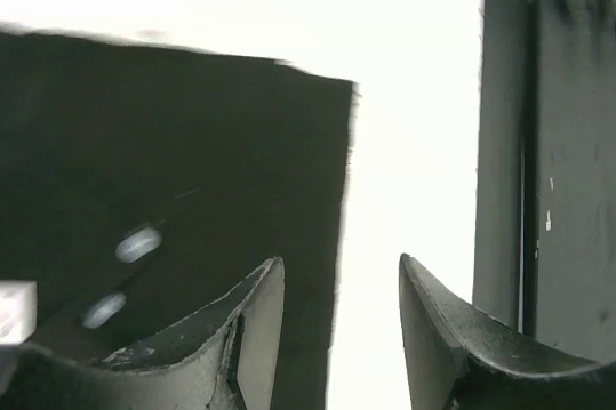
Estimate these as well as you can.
What's the range from the camera to the black shirt at pixel column 144, row 143? A rough figure will do. Spell it out.
=> Two hundred thirty-one millimetres
Which way to the black base rail at pixel column 590, row 189 from the tool tip, left or right?
=> Right
For alignment with the black shirt at pixel column 144, row 143, is a left correction of the hand required? Write 1 for yes and 0 for no.
=> 1
